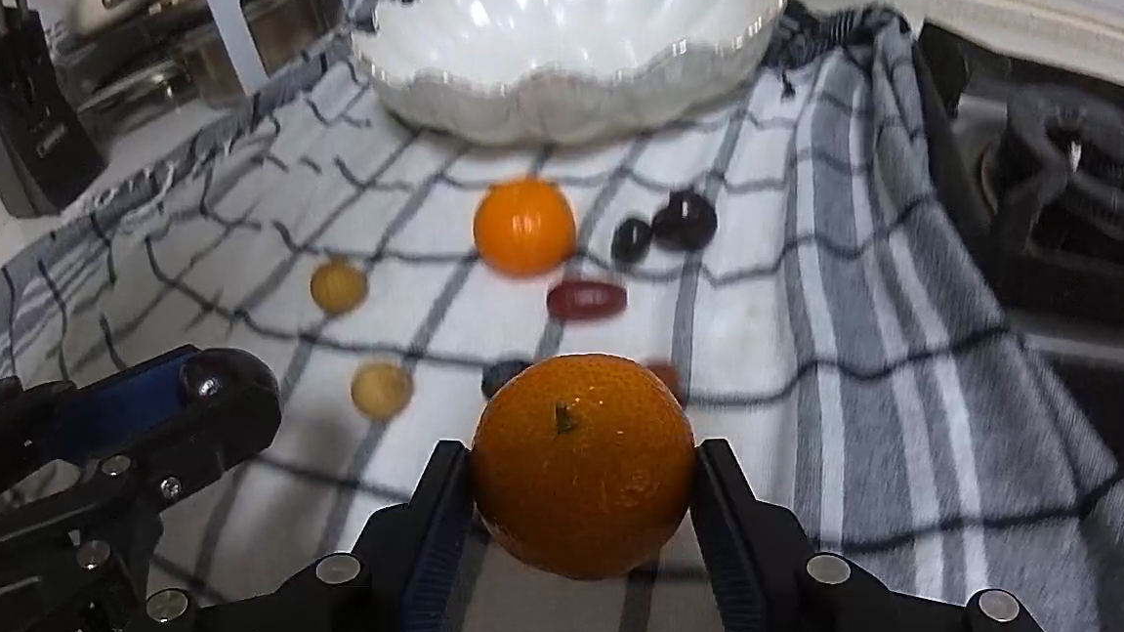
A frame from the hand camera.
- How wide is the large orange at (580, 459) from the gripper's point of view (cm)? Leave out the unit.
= 4.2
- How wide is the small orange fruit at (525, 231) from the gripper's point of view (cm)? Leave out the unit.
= 4.3
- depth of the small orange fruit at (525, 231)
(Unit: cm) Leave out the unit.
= 24.8
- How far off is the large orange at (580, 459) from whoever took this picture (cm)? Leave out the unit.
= 10.3
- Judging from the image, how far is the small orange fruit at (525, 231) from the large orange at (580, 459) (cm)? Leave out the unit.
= 15.7
